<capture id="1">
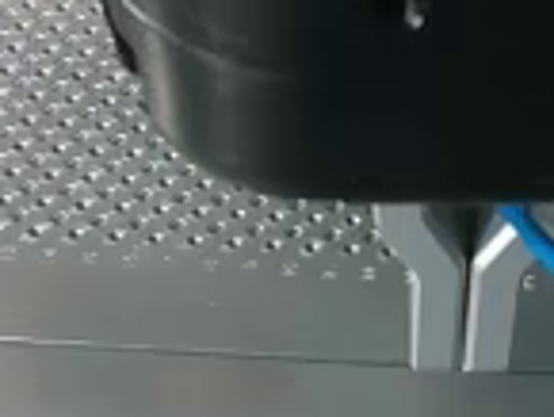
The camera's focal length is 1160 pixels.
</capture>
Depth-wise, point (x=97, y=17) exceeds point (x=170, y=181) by 10 centimetres.
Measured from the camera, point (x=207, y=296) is 57 centimetres away.
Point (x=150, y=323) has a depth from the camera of 56 centimetres.
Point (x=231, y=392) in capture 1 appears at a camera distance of 53 centimetres.
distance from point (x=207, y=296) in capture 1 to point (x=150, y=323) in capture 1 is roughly 3 centimetres
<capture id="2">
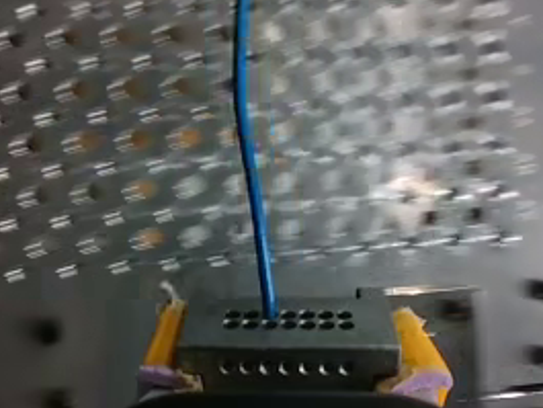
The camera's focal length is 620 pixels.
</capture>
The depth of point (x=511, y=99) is 26 centimetres.
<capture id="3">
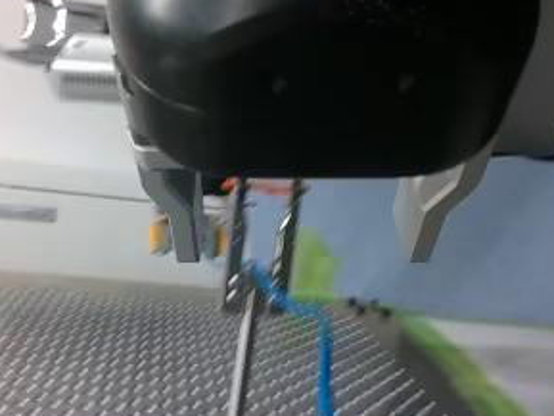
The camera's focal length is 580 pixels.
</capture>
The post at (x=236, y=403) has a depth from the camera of 27 centimetres.
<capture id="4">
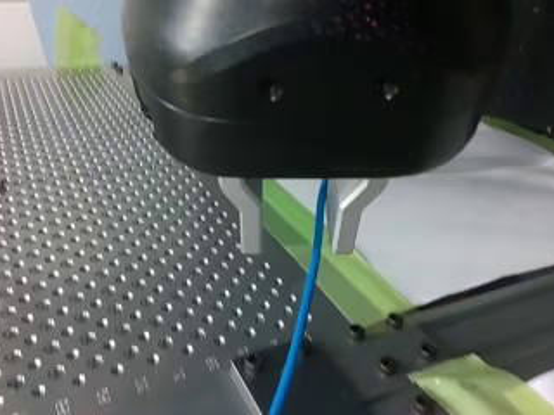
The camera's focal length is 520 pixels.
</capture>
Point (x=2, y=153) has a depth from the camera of 51 centimetres.
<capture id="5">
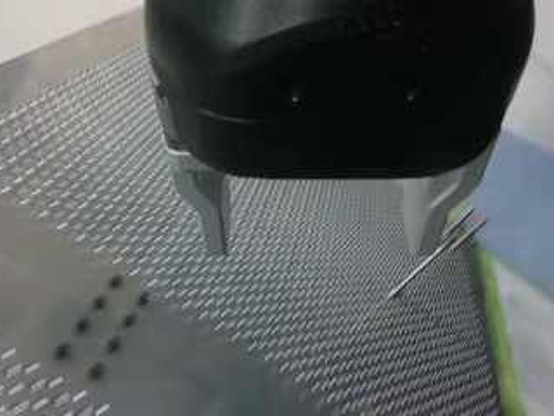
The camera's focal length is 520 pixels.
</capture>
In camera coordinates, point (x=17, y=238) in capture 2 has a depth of 24 centimetres.
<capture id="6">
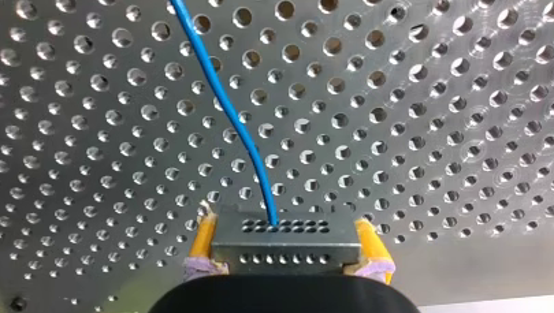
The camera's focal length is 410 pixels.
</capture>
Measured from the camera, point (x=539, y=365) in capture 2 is 27 centimetres away.
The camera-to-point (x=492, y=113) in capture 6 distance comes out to 22 centimetres.
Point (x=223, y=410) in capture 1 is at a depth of 52 centimetres.
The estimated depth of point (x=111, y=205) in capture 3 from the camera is 107 centimetres.
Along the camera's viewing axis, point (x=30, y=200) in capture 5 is 50 centimetres out.
